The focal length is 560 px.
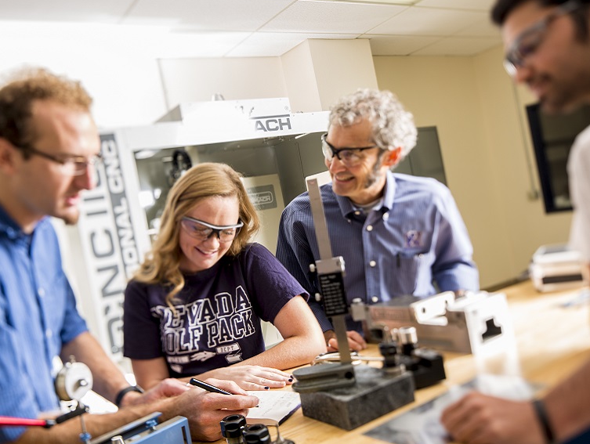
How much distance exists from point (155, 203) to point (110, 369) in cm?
49

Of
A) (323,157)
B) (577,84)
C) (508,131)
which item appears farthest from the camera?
(323,157)

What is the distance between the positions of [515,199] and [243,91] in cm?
82

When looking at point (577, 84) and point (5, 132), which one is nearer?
point (577, 84)

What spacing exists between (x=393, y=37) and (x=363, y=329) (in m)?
0.82

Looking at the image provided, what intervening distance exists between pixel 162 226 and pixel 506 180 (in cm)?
95

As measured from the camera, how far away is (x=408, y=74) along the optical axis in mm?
1487

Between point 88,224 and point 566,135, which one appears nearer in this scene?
point 566,135

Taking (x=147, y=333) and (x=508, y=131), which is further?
(x=147, y=333)

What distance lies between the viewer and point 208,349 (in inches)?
70.0

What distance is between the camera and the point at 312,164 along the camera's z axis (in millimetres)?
1611

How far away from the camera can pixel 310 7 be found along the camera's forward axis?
1.57 m

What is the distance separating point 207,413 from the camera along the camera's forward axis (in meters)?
1.60

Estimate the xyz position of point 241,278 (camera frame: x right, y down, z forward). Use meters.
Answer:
(-0.17, 0.18, 1.77)

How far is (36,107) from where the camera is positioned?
4.66ft

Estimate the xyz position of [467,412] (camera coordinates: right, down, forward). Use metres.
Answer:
(0.35, 0.39, 1.13)

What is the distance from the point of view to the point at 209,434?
1598mm

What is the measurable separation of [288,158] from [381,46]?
0.40 metres

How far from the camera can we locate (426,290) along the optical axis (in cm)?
152

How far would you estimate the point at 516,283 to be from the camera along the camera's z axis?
135 centimetres

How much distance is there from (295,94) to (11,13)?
2.40 ft

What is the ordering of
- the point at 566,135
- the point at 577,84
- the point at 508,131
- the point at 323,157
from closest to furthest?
the point at 577,84, the point at 566,135, the point at 508,131, the point at 323,157

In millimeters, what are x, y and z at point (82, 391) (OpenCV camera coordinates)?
(-565, 453, 1513)
